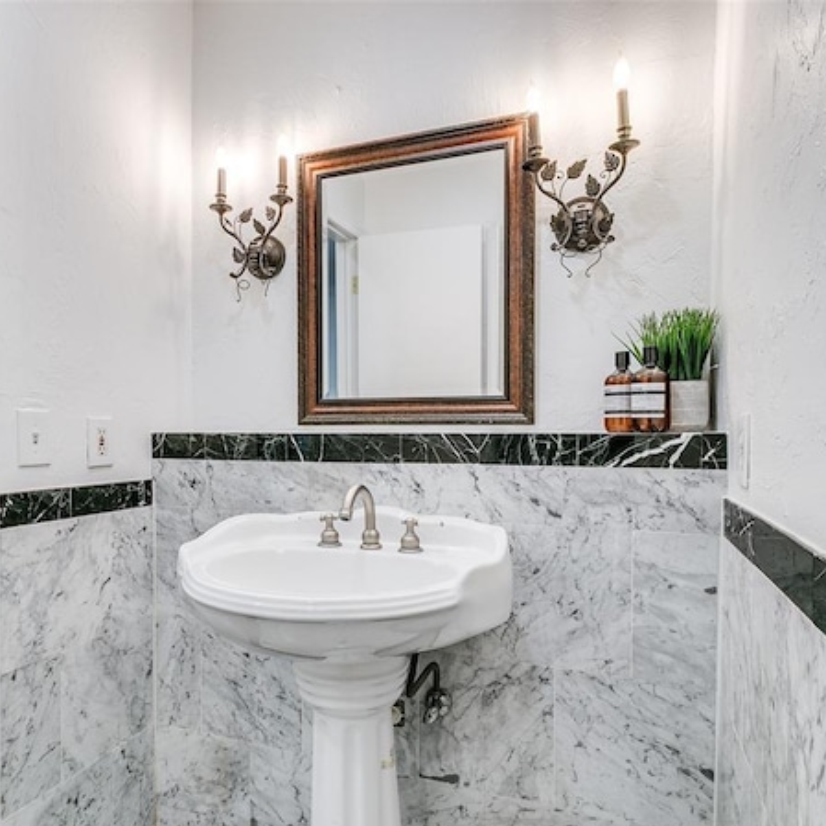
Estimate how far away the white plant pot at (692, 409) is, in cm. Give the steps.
Opposite edges: (690, 380), (690, 431)
Real span: about 10.5 cm
Span in pixels = 431 - 380 = 51 px
Focal length: about 610 px
Depth = focal length * real span / span in pixels = 610 * 10.5 / 51 = 125.6 cm
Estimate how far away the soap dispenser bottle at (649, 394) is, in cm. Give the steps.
Opposite edges: (649, 345), (649, 433)
Real span: about 17.8 cm
Span in pixels = 433 - 345 = 88 px
Depth = focal length * real span / span in pixels = 610 * 17.8 / 88 = 123.4 cm
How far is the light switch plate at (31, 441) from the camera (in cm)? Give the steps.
Opposite edges: (33, 408), (34, 467)
Real span: about 13.3 cm
Span in pixels = sqrt((34 - 33)^2 + (467 - 408)^2) = 59 px
Depth = focal length * real span / span in pixels = 610 * 13.3 / 59 = 137.5 cm
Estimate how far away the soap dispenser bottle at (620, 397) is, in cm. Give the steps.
Opposite edges: (616, 352), (619, 434)
Real span: about 17.3 cm
Span in pixels = sqrt((619 - 616)^2 + (434 - 352)^2) = 82 px
Depth = focal length * real span / span in pixels = 610 * 17.3 / 82 = 128.7 cm
